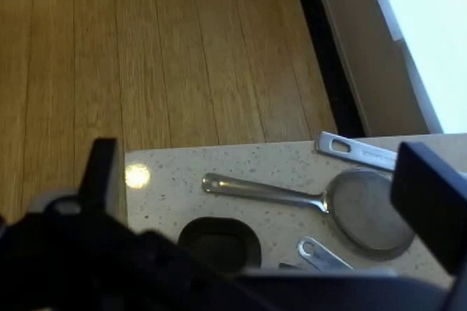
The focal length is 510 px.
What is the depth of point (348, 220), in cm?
41.2
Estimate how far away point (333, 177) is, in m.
0.438
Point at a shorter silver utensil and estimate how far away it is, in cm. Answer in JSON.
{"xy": [313, 251], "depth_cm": 39.9}
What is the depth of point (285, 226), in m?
0.412
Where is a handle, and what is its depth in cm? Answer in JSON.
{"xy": [220, 185], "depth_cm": 42.6}
